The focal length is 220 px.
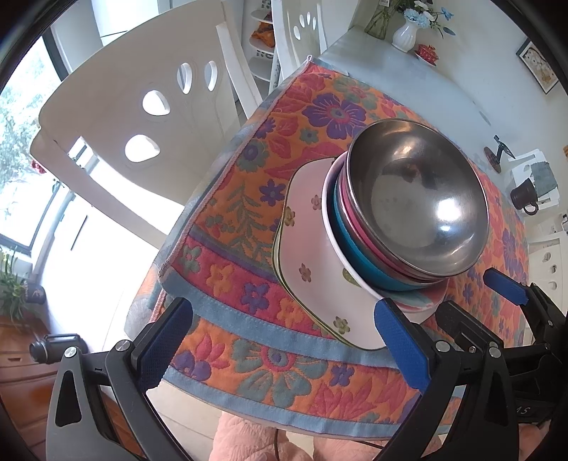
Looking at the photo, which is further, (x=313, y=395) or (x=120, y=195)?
(x=120, y=195)

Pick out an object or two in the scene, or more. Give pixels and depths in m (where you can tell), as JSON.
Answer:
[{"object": "flowered tablecloth", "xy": [228, 291], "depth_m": 0.189}, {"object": "steel bowl", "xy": [415, 202], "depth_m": 0.133}, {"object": "blue bowl", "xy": [358, 254], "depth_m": 0.118}, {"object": "white vase", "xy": [404, 35]}, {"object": "dark mug", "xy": [523, 195]}]

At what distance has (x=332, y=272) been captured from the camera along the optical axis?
0.608 ft

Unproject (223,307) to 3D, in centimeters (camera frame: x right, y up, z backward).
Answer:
(-5.2, -6.3, -18.3)

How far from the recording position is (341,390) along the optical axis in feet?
0.574

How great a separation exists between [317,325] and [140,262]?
962mm

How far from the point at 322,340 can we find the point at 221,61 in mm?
414

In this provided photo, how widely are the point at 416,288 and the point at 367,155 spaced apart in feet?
0.311

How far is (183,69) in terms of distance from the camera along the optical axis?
213 millimetres

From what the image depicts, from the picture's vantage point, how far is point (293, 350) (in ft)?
0.592

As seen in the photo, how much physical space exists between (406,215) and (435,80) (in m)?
0.801

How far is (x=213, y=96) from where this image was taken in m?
0.286

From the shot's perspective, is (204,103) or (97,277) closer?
(204,103)

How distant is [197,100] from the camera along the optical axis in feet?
0.845

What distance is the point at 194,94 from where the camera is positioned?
248mm

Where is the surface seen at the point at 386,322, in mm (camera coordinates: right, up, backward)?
(48, -40, -88)

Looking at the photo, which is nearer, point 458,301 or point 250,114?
point 458,301

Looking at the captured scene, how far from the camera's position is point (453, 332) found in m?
0.085
